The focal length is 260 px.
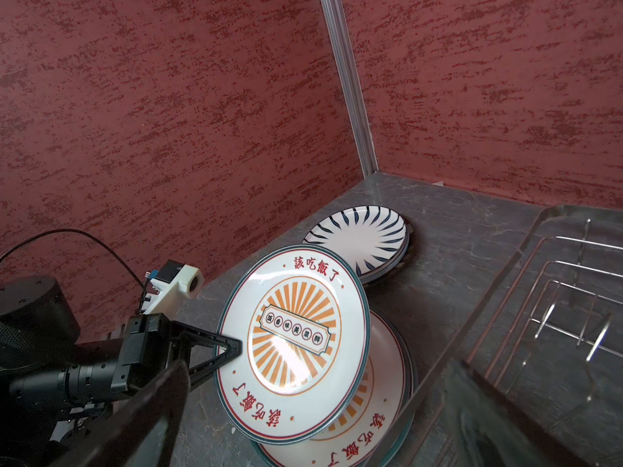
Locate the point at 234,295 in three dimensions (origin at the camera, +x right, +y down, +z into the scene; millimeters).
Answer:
(-95, 71, 324)

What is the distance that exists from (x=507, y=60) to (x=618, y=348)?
37.7 cm

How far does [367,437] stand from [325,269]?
0.514 feet

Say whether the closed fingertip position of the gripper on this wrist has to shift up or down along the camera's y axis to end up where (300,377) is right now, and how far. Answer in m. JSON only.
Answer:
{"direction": "down", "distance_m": 0.083}

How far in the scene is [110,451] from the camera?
0.07 metres

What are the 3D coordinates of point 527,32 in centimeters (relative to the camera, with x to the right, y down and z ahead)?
(30.0, -26.1, 35.6)

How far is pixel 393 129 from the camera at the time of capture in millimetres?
662

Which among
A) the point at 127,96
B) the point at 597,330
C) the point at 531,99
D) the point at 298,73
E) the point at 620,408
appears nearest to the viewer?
the point at 620,408

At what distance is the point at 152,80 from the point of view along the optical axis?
0.49m

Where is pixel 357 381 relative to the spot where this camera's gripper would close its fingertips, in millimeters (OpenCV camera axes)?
(39, 66, 124)

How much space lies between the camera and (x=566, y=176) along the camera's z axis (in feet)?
1.34

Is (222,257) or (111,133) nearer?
(111,133)

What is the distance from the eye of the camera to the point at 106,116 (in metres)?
0.48

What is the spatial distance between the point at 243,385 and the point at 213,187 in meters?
0.44

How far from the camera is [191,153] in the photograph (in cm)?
56.4

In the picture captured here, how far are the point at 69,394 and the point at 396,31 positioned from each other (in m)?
0.70

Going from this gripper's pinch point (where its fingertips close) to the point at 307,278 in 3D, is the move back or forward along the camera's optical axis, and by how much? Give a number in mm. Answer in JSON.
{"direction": "forward", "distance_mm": 205}

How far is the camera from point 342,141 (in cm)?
74.1

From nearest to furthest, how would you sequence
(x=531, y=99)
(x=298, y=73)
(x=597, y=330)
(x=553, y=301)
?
(x=597, y=330) → (x=553, y=301) → (x=531, y=99) → (x=298, y=73)

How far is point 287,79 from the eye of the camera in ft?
2.02

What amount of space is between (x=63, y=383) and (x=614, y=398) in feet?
1.61

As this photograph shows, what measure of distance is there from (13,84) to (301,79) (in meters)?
0.52

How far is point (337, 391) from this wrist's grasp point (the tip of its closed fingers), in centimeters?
15.5

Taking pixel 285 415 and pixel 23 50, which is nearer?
pixel 285 415

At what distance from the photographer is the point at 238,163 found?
2.024 feet

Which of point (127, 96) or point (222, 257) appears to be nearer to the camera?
point (127, 96)

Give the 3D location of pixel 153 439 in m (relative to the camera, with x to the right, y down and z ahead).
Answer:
(-0.048, 0.059, 0.082)
